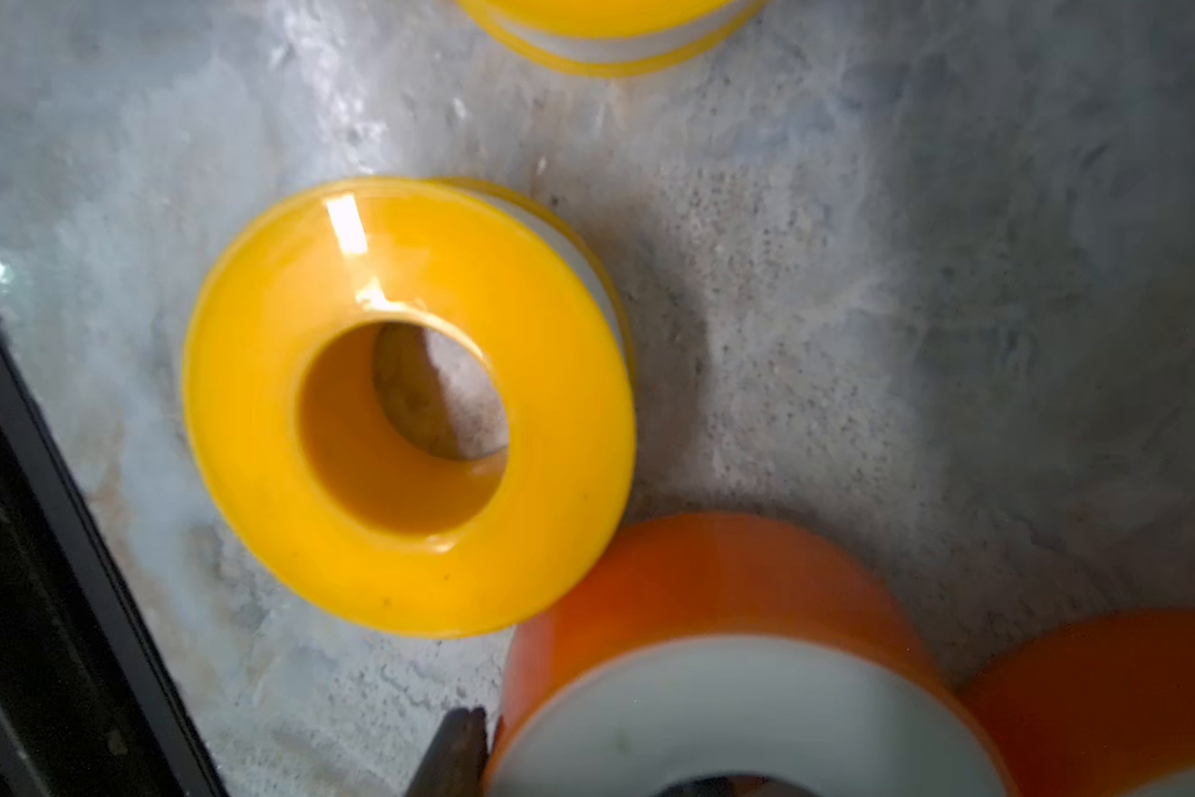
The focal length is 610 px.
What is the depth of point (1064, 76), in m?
0.078
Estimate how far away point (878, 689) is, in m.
0.069
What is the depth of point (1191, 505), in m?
0.093
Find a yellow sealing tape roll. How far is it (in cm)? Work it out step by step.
Position in the image: (420, 544)
Opposite edges: (185, 407), (632, 407)
Apparent span = 632 - 185 = 447 px
Physical span ≈ 5.7 cm
Depth = focal length × physical span / apparent span = 610 × 5.7 / 447 = 7.8 cm
